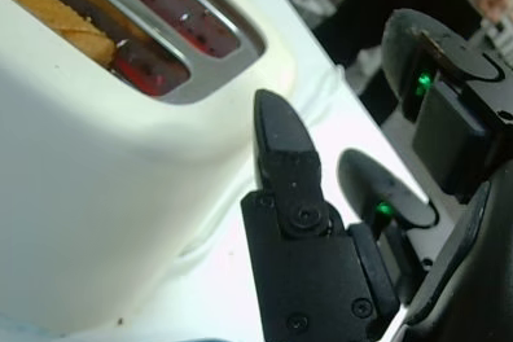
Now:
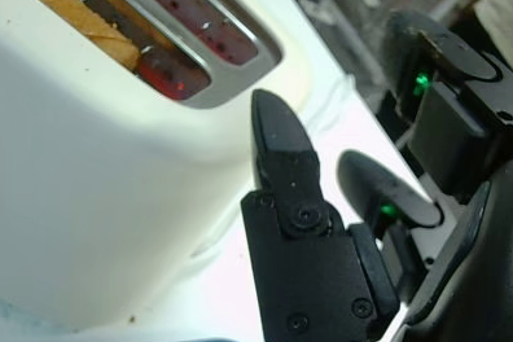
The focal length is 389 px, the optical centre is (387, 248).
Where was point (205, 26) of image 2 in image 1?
[184, 17]
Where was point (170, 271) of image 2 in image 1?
[157, 272]
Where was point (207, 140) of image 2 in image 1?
[188, 138]
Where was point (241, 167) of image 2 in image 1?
[230, 163]
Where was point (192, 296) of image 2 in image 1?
[182, 295]
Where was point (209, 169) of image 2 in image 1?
[191, 167]
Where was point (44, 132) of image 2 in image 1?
[16, 133]
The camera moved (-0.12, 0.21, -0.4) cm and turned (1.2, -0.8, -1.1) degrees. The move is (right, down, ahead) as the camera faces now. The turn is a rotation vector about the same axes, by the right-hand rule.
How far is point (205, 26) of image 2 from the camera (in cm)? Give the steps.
In image 1: (184, 17)
Lens distortion: small
Corrected for the turn = (184, 17) rotated by (-1.2, 0.8, 1.1) degrees = (198, 26)
Parallax in x = 198 - 205 = -7 px, too small to triangulate
Estimated depth ~ 17.2 cm
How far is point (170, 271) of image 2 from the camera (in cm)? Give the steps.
In image 1: (157, 272)
Lens distortion: small
Corrected for the turn = (157, 272) rotated by (-1.2, 0.8, 1.1) degrees = (163, 276)
Parallax in x = 163 - 170 = -7 px, too small to triangulate
Estimated depth ~ 21.3 cm
